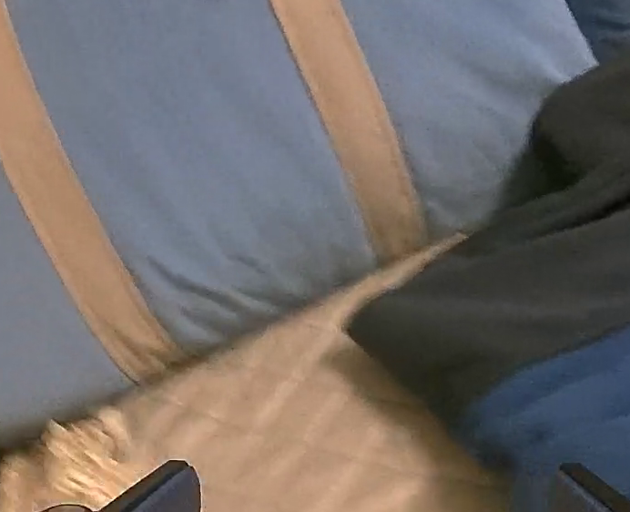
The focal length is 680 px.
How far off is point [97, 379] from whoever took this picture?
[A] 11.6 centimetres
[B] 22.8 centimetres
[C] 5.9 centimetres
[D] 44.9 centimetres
D

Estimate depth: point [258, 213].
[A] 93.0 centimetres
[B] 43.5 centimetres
B

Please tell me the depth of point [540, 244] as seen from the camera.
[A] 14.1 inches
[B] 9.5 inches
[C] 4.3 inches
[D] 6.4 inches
A

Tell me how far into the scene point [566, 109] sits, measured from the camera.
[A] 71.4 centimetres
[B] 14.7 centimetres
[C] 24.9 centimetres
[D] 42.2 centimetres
D

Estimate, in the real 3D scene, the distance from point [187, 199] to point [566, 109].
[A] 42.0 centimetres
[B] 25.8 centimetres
B

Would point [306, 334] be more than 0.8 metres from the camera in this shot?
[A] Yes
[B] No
B

